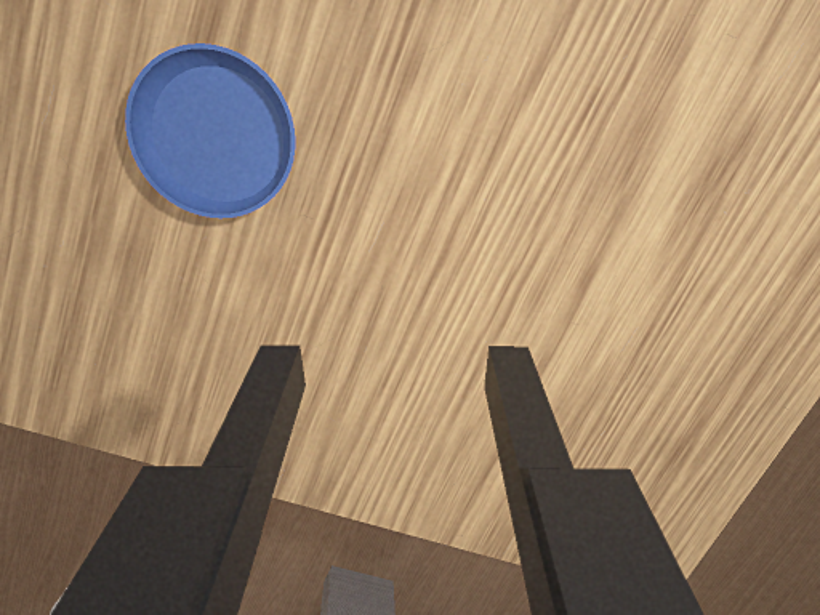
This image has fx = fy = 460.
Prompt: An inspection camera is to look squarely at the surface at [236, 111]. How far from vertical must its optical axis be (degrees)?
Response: 0

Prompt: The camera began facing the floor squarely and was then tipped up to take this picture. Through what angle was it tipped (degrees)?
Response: 18

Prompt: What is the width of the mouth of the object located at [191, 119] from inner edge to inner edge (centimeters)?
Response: 7.9

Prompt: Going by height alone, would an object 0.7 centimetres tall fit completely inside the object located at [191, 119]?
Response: yes

